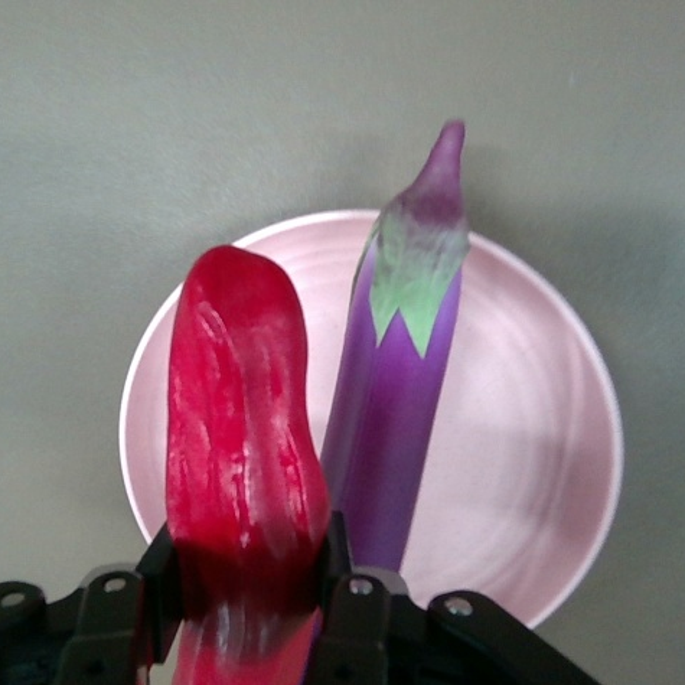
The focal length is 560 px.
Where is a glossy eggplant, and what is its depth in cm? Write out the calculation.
Location: (394, 418)
Endpoints: (346, 331), (448, 351)
Apparent span = sqrt((448 - 346)**2 + (351 - 331)**2) = 104 px
Actual span ~ 3.1 cm
Depth = focal length * actual span / apparent span = 560 * 3.1 / 104 = 16.7 cm
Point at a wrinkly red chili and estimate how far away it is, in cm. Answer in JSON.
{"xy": [238, 460], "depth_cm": 12.1}
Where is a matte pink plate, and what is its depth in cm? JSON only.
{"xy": [531, 434], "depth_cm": 22.5}
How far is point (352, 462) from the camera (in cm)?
16.4
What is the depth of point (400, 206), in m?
0.173
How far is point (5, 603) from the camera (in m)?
0.107
